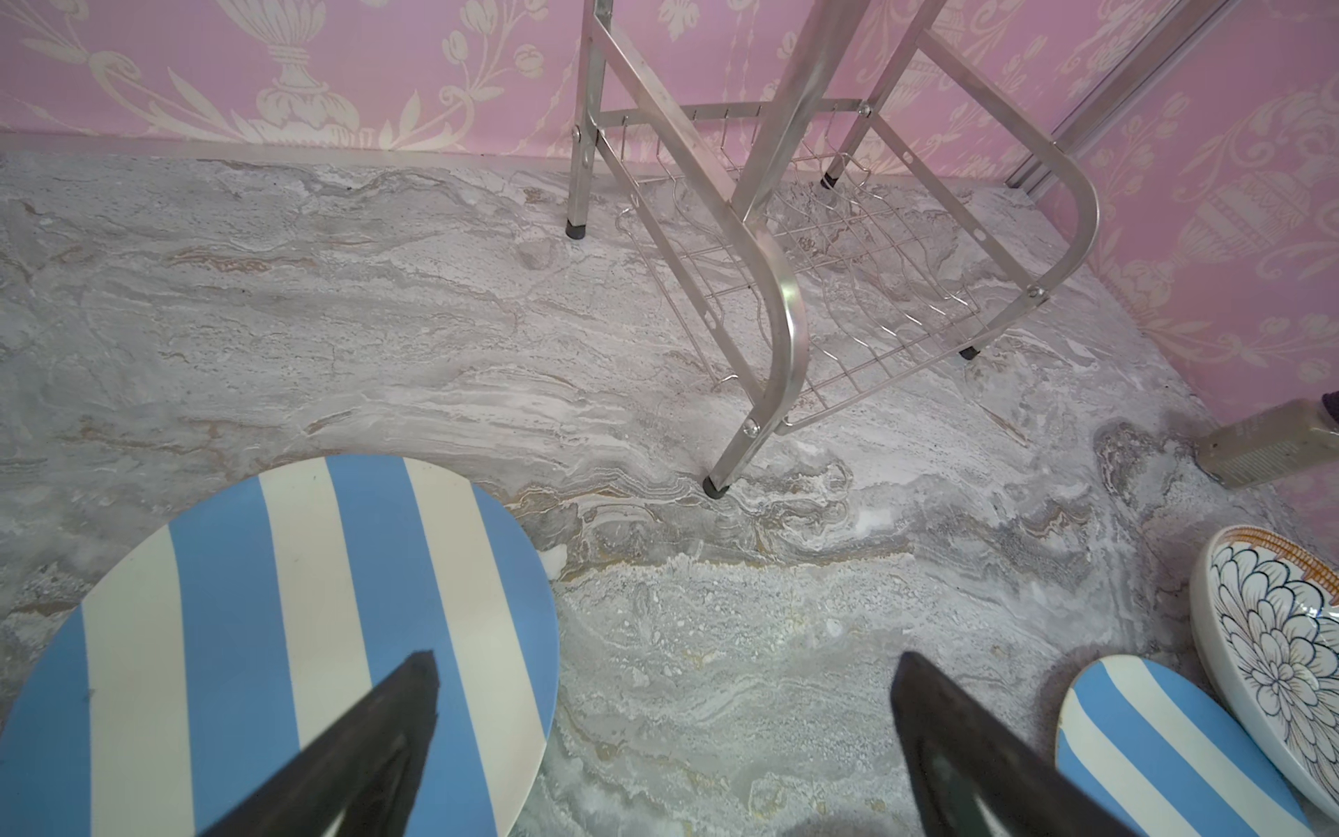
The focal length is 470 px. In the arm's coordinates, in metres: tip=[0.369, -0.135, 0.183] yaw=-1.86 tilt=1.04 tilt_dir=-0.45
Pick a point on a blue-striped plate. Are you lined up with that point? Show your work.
Blue-striped plate: at (346, 562)
Where the gripper would land if lowered vertically: (566, 707)
Offset right in the image ≈ -0.115 m
Offset up in the image ≈ 0.058 m
Image right, in the arm's axes = (cos(yaw), sin(yaw)) = (cos(-1.86), sin(-1.86)) = (-0.285, -0.958)
Image up, in the arm's axes = (-sin(yaw), cos(yaw)) = (0.958, -0.285)
Move = offset right * image right + offset up * image up = -0.115 * (-0.285, -0.958) + 0.058 * (0.958, -0.285) = (0.088, 0.094) m
New position = tip + move = (0.369, -0.135) + (0.088, 0.094) = (0.457, -0.041) m
Length of the move = sqrt(0.088^2 + 0.094^2) = 0.129 m
Lined up (within 0.02 m)? 0.129 >= 0.02, so no
